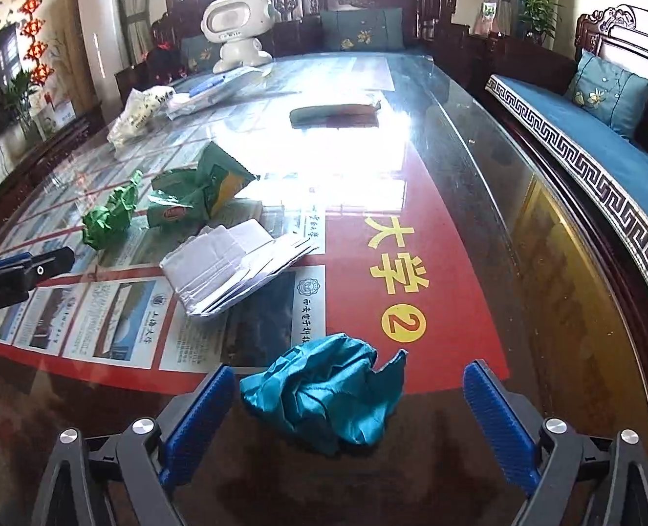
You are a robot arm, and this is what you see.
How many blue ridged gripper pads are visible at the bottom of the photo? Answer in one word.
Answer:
Two
Estimate the true distance between the point seen at (110,218) and the crumpled teal wrapper seen at (325,393). No need to be exact. Use a full sentence.
Answer:
Measured in 3D, the distance from the point seen at (110,218) to the crumpled teal wrapper seen at (325,393) is 245 mm.
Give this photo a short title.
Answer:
Gripper Facing a Littered Tabletop
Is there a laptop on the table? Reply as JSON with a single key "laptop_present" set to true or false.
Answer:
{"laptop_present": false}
